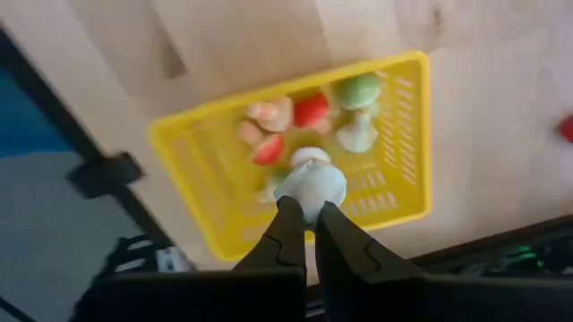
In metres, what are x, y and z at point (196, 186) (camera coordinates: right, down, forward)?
(-0.060, 0.015, 0.189)

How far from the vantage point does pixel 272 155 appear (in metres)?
0.208

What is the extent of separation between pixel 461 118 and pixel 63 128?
0.302m

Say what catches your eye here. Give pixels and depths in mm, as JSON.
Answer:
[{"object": "yellow basket", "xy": [393, 193], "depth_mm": 213}]

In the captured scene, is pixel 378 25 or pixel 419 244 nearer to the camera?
pixel 378 25

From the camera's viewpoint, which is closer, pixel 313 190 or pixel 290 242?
pixel 290 242

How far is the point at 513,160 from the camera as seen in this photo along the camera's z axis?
248 mm

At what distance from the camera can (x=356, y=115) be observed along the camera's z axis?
19.9 cm

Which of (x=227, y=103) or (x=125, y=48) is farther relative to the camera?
(x=125, y=48)

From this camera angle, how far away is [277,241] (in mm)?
72

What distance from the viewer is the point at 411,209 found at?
0.653 ft

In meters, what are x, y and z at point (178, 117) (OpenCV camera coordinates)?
(-0.059, -0.025, 0.155)

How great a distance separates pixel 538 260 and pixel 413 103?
0.840ft

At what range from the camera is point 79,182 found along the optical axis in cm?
23.1

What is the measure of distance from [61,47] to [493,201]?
36.6 centimetres

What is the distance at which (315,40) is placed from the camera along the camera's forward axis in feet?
0.627

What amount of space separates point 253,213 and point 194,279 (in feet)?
0.672

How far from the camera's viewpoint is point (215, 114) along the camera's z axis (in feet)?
0.683
